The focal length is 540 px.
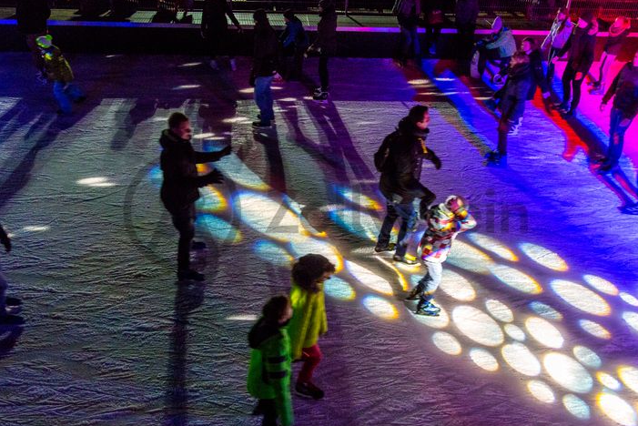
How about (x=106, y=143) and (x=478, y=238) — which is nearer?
(x=478, y=238)

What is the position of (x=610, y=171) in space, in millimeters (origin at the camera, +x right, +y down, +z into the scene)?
(4170, -593, 7648)

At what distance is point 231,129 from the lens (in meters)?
8.54

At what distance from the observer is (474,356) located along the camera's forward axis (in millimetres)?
4410

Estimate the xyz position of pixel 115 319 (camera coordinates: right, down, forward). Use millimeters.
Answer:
(-1738, 904, 4616)

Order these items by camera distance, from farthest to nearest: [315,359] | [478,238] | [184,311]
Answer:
[478,238]
[184,311]
[315,359]

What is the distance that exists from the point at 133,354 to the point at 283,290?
1430 mm

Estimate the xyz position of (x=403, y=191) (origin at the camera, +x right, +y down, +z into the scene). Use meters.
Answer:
(0.80, -0.20, 5.09)

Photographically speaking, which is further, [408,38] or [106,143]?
[408,38]

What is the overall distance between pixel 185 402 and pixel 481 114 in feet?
25.0

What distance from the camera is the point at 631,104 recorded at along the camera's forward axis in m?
7.06

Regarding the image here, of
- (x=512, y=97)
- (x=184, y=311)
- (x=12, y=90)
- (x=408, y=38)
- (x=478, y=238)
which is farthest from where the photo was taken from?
(x=408, y=38)

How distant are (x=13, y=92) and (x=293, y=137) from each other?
207 inches

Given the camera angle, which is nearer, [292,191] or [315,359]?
[315,359]

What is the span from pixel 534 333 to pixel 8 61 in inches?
452

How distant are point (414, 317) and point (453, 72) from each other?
8553mm

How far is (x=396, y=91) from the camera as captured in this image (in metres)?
10.6

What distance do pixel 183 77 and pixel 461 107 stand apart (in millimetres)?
5507

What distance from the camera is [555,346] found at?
4.56 meters

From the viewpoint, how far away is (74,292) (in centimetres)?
489

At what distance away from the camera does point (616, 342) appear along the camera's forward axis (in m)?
4.64

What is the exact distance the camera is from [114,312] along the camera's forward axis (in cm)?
468

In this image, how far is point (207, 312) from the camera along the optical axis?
4.74 metres
